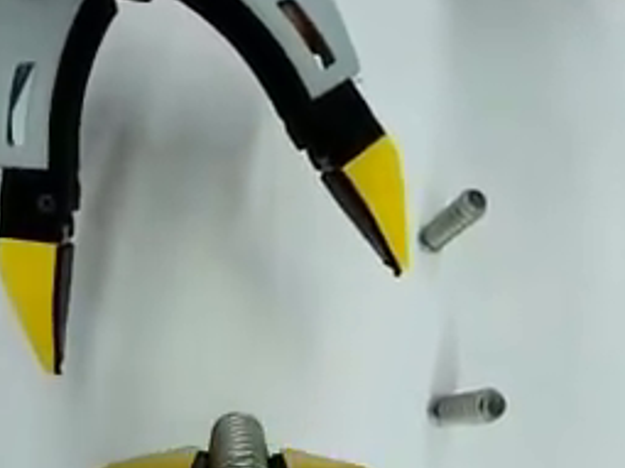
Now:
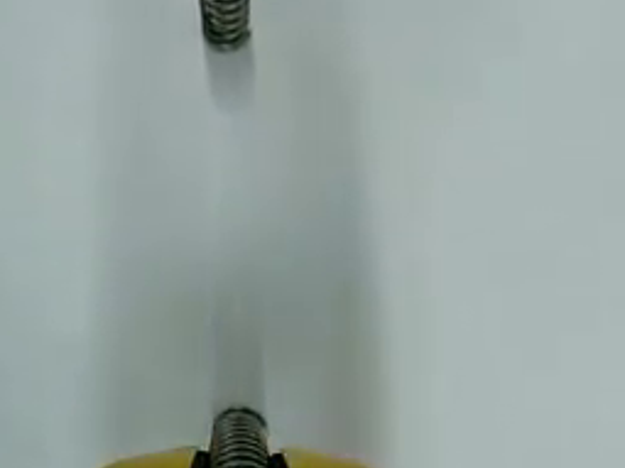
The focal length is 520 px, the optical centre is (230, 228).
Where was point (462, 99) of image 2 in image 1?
[546, 467]
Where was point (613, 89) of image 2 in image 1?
out of view
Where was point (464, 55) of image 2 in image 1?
[556, 438]
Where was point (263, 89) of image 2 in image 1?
[449, 454]
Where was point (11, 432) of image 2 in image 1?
out of view
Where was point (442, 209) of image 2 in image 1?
out of view
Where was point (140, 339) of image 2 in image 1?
out of view
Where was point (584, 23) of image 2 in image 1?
out of view
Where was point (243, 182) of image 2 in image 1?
out of view
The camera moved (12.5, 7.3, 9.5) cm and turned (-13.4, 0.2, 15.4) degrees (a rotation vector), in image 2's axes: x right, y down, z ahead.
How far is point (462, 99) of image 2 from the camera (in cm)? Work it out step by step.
Same point in image 1: (546, 467)
Lens distortion: too large to triangulate
Depth by eye ≈ 16.6 cm
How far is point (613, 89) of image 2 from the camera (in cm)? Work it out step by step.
Same point in image 1: out of view, so can't triangulate
Depth by eye ≈ 16.8 cm
